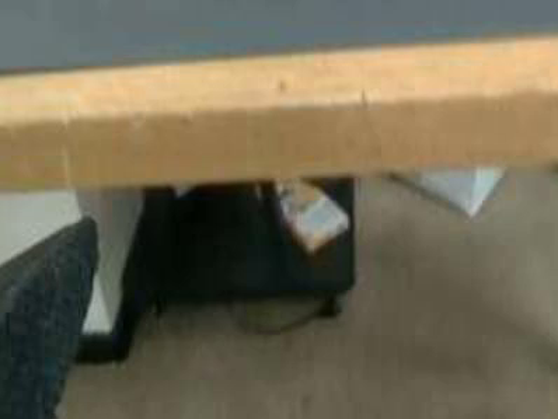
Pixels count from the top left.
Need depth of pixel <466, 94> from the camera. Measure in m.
It's about 0.218 m away.
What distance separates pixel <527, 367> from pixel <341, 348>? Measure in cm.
33.1 cm
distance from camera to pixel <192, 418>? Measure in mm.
The depth is 1180 mm.
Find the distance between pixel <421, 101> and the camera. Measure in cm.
About 22.0 cm from the camera.
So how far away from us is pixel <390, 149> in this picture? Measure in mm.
228 mm from the camera.
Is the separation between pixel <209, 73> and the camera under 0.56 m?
yes
